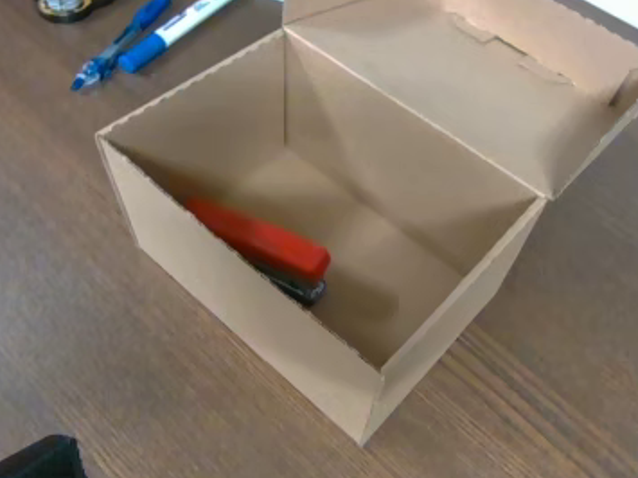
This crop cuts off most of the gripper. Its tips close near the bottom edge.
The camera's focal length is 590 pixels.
<question>How far does the box near (396, 126) sit to either side of the jaws in m?</question>
<answer>Right by 0.017 meters</answer>
<question>Depth of the box near (396, 126) from the viewer in m?</question>
<answer>0.347 meters</answer>
